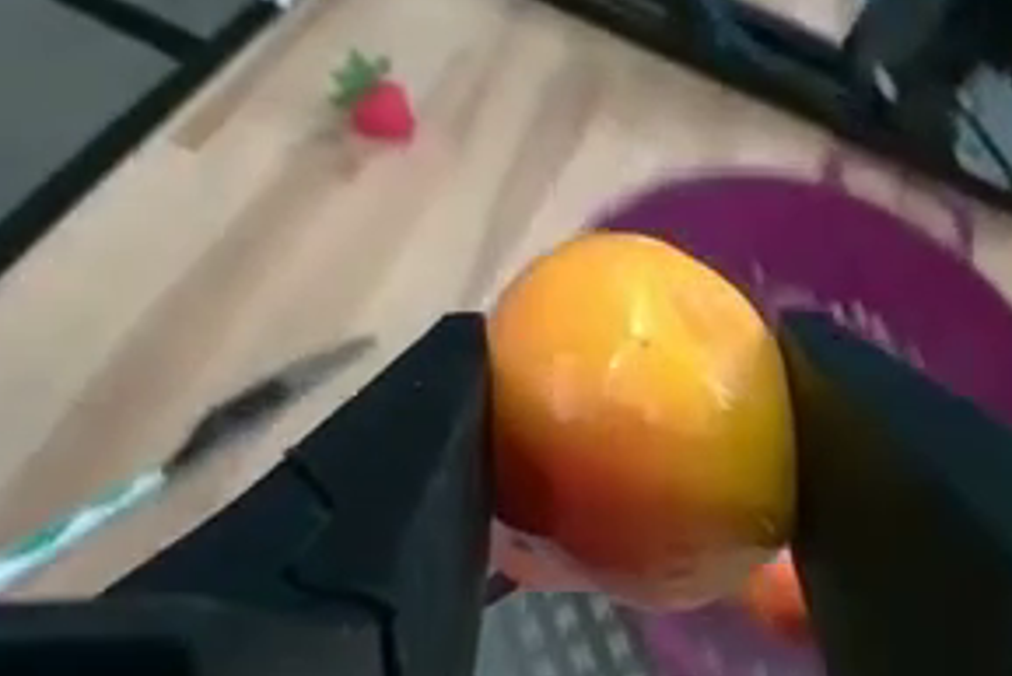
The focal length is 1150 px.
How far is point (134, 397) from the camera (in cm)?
46.8
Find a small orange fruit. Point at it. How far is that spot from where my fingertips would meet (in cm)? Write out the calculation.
Where the fingertips would meet: at (658, 372), depth ≈ 10.9 cm
Small orange fruit: at (639, 425), depth ≈ 9.0 cm
Ahead = object depth - fingertip depth = 9.0 - 10.9 = -1.9 cm
Right of the fingertips ≈ -0.3 cm
Down from the fingertips ≈ 0.1 cm
Total distance = √(ahead² + right² + down²) = √((-1.9)² + (-0.3)² + 0.1²) = 1.9 cm
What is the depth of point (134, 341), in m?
0.487
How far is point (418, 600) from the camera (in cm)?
6.9
